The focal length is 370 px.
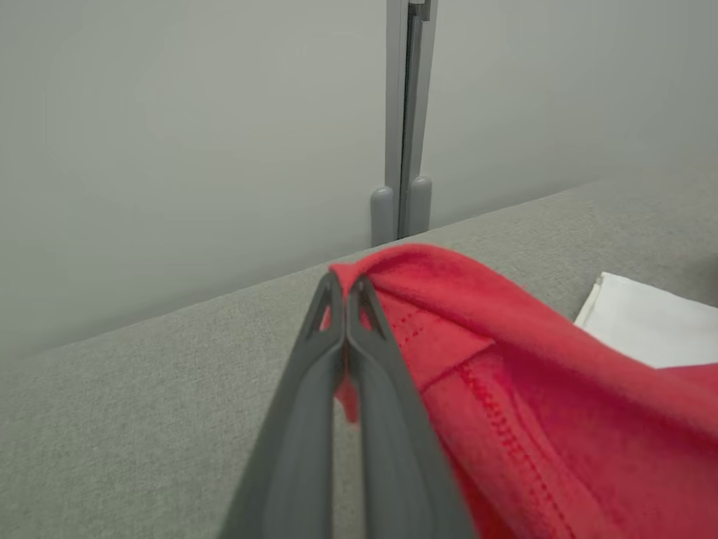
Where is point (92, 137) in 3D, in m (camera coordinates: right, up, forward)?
(-0.306, 0.151, 0.401)

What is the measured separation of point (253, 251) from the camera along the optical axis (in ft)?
1.911

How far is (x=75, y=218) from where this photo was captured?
45.2 cm

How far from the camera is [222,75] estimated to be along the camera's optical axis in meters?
0.406

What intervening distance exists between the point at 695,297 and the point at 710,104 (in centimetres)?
76.6

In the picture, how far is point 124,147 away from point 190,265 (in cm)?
19.5

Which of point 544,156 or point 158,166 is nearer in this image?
point 158,166

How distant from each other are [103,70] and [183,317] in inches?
11.39

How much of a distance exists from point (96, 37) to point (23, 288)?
360 mm

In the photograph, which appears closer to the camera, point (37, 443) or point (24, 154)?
point (37, 443)

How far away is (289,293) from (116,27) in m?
0.327

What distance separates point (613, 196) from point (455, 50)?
0.919 feet

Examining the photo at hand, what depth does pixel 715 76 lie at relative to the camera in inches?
26.19

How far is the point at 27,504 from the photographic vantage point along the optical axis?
7.38 inches

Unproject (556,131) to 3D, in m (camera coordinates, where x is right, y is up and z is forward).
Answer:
(0.347, 0.242, 0.631)

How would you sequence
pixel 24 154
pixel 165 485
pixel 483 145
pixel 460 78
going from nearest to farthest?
pixel 165 485
pixel 24 154
pixel 460 78
pixel 483 145

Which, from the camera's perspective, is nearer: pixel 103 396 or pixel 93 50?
pixel 103 396

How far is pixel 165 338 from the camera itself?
0.271 metres

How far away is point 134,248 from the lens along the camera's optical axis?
50.6 cm

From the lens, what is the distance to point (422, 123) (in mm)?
539

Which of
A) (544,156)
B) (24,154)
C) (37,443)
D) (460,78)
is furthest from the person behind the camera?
(544,156)

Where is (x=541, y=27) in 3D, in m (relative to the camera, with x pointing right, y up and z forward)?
(0.256, 0.339, 0.494)

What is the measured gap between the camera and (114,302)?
55.2 cm
